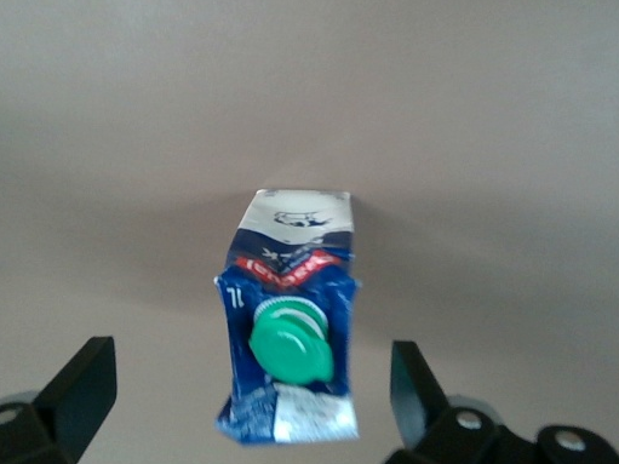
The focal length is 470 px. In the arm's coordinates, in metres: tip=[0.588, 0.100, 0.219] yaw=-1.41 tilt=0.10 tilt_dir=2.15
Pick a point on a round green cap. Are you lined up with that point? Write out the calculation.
Round green cap: at (290, 345)
Where the gripper would land: (266, 322)
Error right in the image ≈ 0.010 m
Error up in the image ≈ -0.009 m
Image right, in the arm's axes = (cos(yaw), sin(yaw)) = (cos(-1.41), sin(-1.41)) = (0.160, -0.987)
Image up, in the arm's axes = (-sin(yaw), cos(yaw)) = (0.987, 0.160)
Move = error right × image right + error up × image up = 0.010 × (0.160, -0.987) + (-0.009) × (0.987, 0.160) = (-0.007, -0.011) m
Goal = tip + move = (0.588, 0.100) + (-0.007, -0.011) = (0.581, 0.089) m
Distance to move = √((-0.007)² + (-0.011)²) = 0.013 m
Lined up (within 0.02 m)? 0.013 < 0.02, so yes
